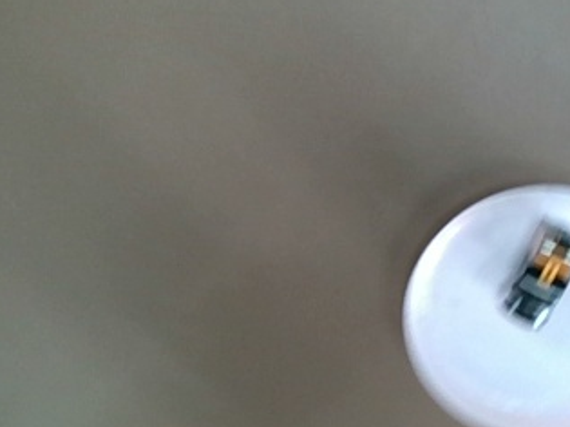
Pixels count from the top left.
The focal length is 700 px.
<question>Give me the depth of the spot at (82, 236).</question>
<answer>55.7cm.</answer>
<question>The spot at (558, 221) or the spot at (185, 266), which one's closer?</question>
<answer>The spot at (558, 221).</answer>
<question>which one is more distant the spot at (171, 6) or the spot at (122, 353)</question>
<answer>The spot at (122, 353).</answer>
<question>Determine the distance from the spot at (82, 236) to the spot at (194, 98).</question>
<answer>14.2cm.</answer>
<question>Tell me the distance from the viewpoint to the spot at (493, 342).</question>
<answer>48.2cm.</answer>
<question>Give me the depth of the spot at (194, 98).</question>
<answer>50.4cm.</answer>
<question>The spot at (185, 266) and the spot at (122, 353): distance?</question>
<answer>9.5cm.</answer>
